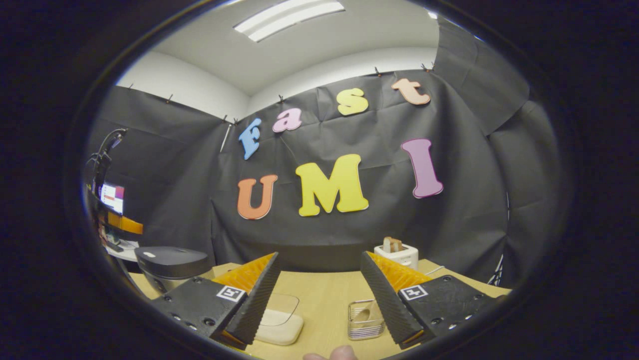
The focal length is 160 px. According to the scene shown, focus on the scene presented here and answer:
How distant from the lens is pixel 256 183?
1.018 metres

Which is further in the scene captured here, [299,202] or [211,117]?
[211,117]

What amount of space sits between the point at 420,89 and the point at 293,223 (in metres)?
1.215

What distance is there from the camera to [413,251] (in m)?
0.450

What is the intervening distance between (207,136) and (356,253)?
1635mm

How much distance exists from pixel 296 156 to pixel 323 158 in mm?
185

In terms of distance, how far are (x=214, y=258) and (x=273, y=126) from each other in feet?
4.138

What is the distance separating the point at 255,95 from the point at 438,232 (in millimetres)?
3222

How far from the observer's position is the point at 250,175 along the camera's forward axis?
1.078 meters

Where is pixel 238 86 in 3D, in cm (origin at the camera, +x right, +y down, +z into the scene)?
(-139.1, -216.8, 203.4)

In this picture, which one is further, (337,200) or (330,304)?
(337,200)

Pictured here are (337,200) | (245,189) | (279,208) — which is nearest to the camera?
(337,200)

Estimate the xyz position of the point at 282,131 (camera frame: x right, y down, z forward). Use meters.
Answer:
(-0.239, -0.501, 1.046)

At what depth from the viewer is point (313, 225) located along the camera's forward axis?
808 mm

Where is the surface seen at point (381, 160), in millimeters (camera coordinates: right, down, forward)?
(305, -184, 724)

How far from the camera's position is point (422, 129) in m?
0.653

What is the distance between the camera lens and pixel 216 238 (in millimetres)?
1048

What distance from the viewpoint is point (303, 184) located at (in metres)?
0.876

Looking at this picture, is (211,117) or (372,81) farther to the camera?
(211,117)

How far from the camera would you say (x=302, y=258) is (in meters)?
0.794

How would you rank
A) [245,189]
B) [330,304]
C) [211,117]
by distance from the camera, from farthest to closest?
[211,117] → [245,189] → [330,304]

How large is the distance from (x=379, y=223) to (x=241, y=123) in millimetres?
1528

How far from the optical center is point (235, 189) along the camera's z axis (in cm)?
111.9
